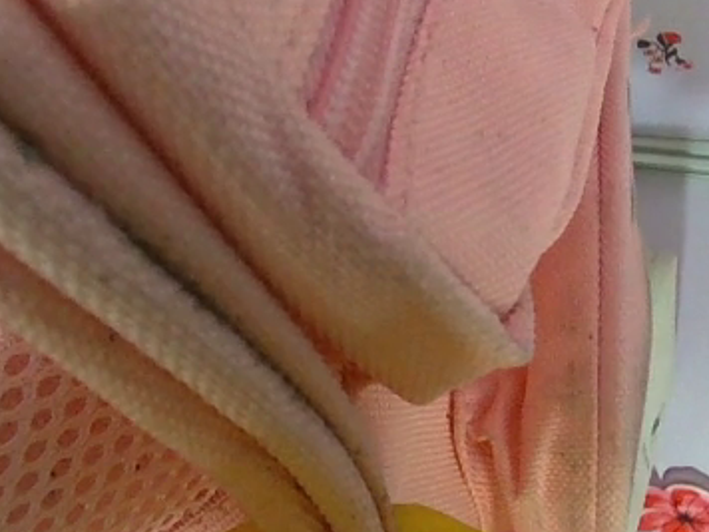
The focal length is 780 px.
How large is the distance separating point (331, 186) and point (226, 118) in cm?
1.1

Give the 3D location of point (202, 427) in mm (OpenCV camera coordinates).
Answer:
(-13, 14, 66)

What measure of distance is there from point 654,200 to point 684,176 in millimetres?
40

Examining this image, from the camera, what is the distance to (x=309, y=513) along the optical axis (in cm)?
6.9

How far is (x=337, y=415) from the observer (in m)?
0.070

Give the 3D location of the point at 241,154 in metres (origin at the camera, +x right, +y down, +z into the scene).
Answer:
(-0.009, -0.009, 0.063)

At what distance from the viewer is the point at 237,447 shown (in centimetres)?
6.7

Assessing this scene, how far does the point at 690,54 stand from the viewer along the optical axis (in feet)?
2.210

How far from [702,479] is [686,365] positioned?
110 millimetres

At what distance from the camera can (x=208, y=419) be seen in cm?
6.6

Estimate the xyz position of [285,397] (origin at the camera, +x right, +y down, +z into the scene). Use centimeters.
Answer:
(-0.6, 1.1, 6.6)

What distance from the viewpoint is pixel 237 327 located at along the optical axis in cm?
6.5

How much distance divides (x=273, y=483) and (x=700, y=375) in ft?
2.616

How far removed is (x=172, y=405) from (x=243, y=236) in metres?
0.015

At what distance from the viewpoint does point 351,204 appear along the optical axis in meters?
0.069

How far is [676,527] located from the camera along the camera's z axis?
74.7 cm

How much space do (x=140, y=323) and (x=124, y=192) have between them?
1.0 cm

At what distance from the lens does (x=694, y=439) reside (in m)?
0.764
